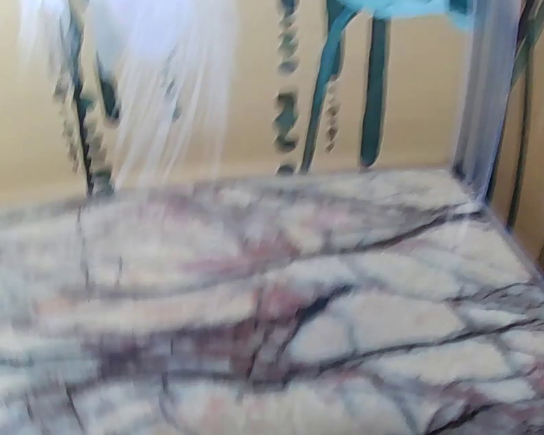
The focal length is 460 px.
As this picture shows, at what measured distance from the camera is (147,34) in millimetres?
384

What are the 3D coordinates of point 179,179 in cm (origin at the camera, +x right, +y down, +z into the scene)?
(-9.3, -3.9, 45.9)

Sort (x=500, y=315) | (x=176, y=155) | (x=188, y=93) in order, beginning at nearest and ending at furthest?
(x=500, y=315) < (x=188, y=93) < (x=176, y=155)

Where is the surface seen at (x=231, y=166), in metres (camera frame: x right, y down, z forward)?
(-0.041, -0.052, 0.468)

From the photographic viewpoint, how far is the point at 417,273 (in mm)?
322

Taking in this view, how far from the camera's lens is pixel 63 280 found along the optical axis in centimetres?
32.0

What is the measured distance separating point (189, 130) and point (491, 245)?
0.296 metres

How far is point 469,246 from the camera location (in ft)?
1.145

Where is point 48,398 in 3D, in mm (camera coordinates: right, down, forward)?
(-131, 104, 232)

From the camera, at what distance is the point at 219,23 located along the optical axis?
389mm

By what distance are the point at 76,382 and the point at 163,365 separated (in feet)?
0.180

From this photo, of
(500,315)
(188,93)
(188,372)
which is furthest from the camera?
(188,93)

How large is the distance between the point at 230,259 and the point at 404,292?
0.127 m

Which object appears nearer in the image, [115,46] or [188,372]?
[188,372]

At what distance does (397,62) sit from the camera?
0.429 metres

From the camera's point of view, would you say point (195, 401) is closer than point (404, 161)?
Yes

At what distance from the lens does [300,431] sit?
0.219 m

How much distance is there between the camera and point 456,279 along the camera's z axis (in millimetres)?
316

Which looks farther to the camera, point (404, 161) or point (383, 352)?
point (404, 161)

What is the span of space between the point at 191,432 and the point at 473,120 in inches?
16.26

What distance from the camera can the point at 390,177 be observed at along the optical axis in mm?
440

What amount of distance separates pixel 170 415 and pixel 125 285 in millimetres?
117

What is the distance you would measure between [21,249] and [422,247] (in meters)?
0.334
